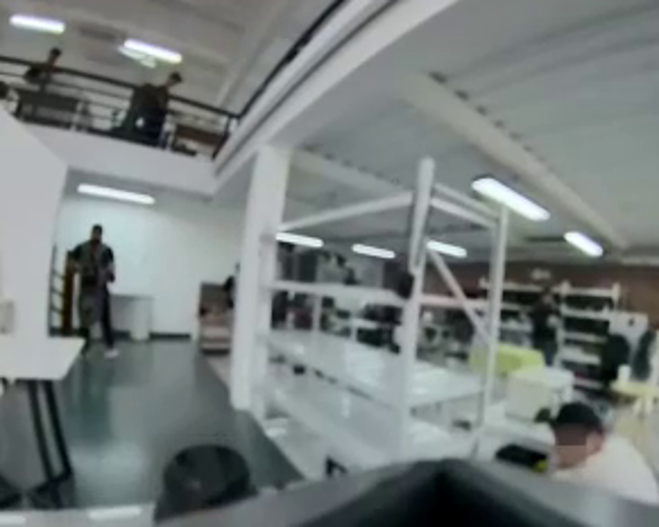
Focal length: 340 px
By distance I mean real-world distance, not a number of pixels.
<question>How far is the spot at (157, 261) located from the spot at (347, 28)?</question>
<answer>512 centimetres</answer>
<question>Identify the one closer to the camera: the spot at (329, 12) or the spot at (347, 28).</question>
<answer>the spot at (347, 28)</answer>
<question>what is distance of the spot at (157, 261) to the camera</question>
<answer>582 centimetres</answer>
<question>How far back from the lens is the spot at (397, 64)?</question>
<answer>166 centimetres</answer>
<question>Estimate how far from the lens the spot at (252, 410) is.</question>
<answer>294 centimetres</answer>
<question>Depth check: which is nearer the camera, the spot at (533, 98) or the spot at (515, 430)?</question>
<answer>the spot at (515, 430)</answer>
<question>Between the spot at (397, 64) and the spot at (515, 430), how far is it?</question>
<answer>208 centimetres</answer>
